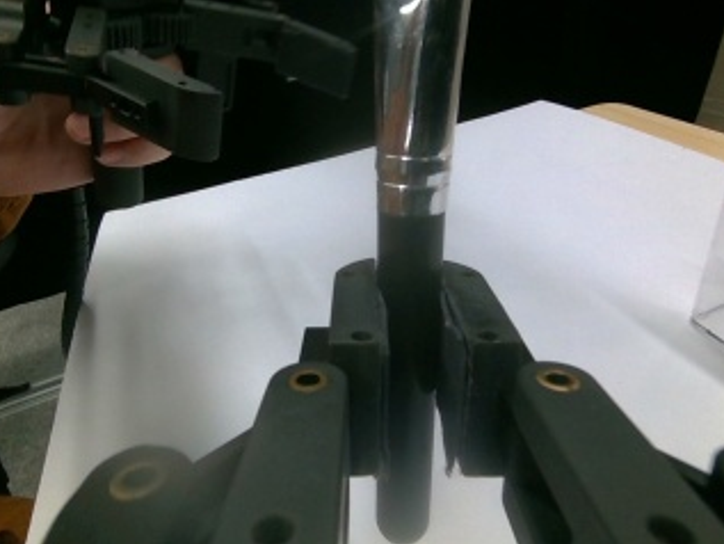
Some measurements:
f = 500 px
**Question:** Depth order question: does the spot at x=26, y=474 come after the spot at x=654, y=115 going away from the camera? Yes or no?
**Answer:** Yes

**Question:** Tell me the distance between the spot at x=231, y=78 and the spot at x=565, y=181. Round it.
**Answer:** 28 centimeters

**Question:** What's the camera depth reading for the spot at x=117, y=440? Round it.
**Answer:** 25 centimeters

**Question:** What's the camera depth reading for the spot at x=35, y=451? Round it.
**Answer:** 111 centimeters

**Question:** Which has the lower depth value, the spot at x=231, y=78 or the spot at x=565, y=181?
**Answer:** The spot at x=231, y=78

